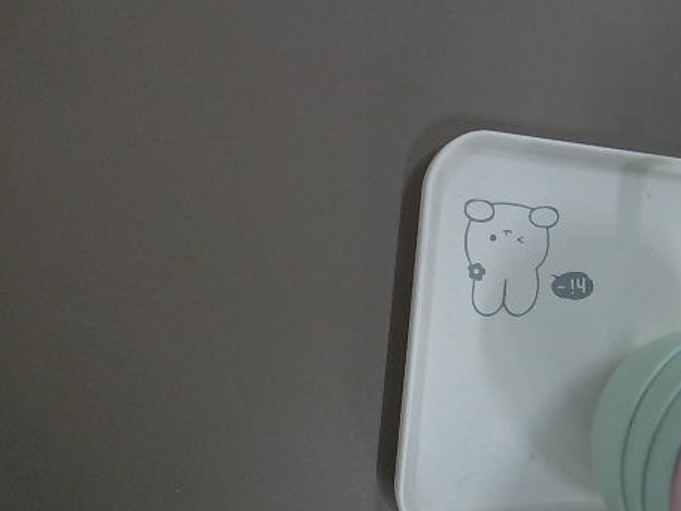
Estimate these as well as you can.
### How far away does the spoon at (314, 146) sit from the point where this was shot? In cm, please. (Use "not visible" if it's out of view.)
not visible

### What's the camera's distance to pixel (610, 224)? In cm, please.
40.0

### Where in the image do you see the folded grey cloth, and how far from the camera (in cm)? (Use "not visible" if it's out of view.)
not visible

